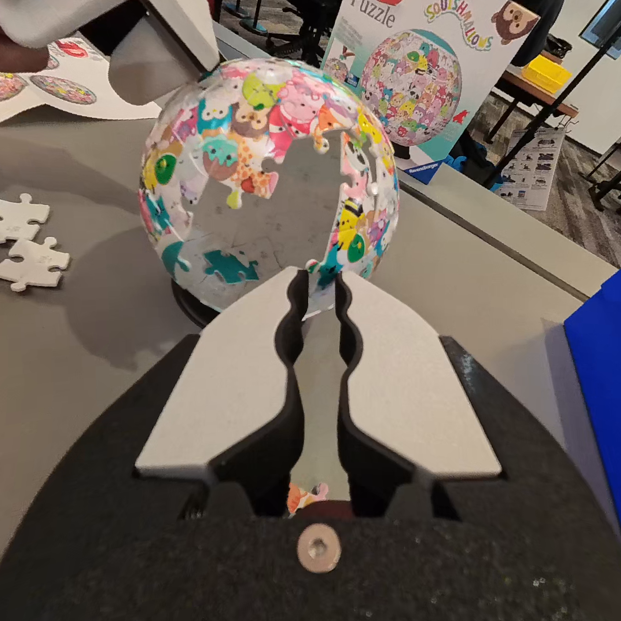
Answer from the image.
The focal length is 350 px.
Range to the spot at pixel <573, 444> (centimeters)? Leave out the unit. 25.6
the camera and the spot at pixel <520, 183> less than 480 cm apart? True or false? True.
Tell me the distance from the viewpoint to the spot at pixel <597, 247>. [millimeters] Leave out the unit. 2624
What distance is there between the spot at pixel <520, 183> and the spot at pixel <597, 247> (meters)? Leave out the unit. 1.179
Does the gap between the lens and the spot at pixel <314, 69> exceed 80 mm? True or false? True.
